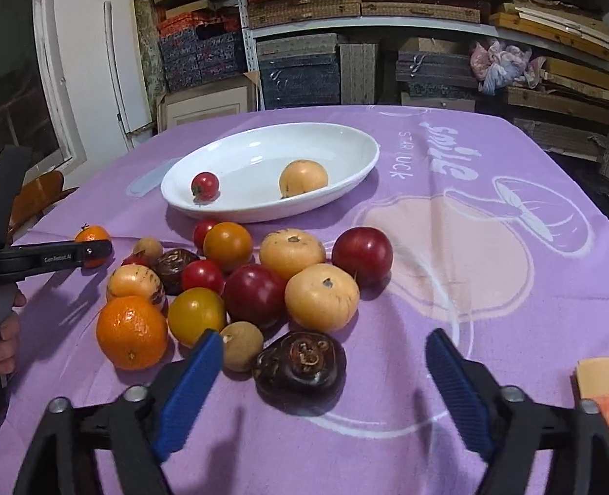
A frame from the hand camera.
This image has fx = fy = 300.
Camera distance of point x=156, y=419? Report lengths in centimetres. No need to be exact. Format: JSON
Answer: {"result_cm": 6}
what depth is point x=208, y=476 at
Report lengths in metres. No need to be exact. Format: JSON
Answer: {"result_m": 0.11}
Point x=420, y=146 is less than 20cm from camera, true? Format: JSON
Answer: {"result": false}
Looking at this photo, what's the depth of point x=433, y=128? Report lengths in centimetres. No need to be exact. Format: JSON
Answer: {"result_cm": 49}
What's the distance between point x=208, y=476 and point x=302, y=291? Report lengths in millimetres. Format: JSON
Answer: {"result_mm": 115}
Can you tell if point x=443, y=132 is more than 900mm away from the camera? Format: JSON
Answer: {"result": false}
